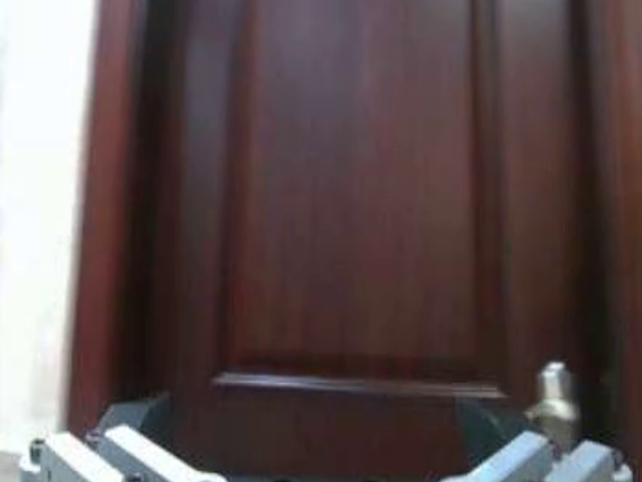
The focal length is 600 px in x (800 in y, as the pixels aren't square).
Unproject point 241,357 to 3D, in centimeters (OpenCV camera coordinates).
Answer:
(-11.9, 13.1, 90.0)

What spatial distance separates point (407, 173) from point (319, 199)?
13.6cm

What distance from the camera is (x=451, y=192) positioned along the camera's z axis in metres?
0.886

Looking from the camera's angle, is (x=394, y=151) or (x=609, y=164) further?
(x=394, y=151)

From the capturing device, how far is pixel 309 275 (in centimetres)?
90.3

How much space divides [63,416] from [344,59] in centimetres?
57.3

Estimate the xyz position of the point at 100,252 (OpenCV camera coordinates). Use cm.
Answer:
(-31.2, 1.3, 82.8)

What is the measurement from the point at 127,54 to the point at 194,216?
210mm

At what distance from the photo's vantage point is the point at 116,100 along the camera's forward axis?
0.861m

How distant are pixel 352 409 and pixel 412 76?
1.268ft

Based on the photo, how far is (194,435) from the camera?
2.902 feet

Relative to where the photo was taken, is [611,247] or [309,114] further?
[309,114]

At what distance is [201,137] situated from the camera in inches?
37.50

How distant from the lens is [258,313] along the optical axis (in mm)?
905

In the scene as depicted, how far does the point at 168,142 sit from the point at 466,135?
1.531ft

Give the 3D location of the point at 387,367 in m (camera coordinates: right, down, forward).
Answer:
(0.094, 0.134, 0.864)

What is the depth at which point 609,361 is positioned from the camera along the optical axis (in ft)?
2.498

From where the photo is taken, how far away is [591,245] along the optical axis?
32.01 inches

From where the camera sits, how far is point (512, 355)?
835 mm

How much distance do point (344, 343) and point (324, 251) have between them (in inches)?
4.22

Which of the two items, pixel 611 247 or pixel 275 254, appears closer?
pixel 611 247
